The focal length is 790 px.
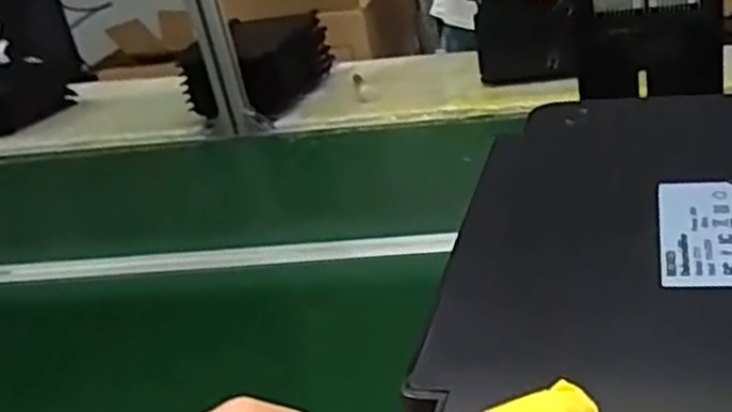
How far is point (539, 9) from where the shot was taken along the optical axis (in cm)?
131.8

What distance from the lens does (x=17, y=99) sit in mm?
1771

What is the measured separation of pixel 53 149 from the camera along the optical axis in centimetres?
156.2

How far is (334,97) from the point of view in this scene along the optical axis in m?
1.518

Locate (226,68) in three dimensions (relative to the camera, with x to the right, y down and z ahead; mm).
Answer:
(-223, -234, 1416)

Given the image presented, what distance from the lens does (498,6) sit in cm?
137.0

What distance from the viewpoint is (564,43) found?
1299 millimetres

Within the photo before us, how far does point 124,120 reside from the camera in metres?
1.614

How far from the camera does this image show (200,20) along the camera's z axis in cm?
139.5

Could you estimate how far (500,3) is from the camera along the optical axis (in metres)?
1.367
